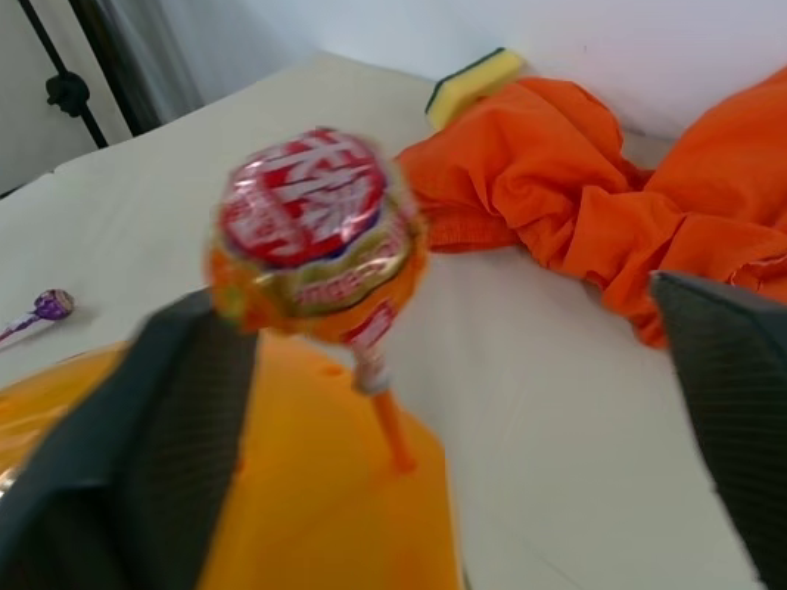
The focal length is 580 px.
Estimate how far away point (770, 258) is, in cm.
33.7
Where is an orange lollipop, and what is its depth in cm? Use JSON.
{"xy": [317, 241], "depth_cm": 6.9}
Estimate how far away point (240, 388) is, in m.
0.088
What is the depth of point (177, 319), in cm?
7.7
